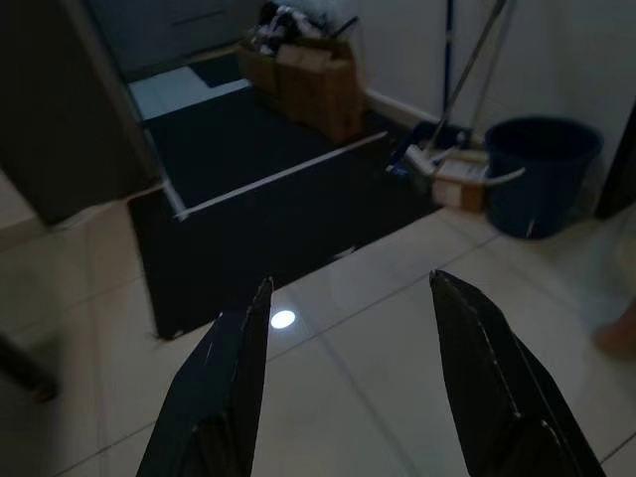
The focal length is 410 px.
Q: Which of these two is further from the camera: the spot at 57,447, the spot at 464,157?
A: The spot at 464,157.
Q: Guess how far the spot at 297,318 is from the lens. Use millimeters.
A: 1060 millimeters.
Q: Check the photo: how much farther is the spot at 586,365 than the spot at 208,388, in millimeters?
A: 794 millimeters.
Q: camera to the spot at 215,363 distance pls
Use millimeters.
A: 75 millimeters.
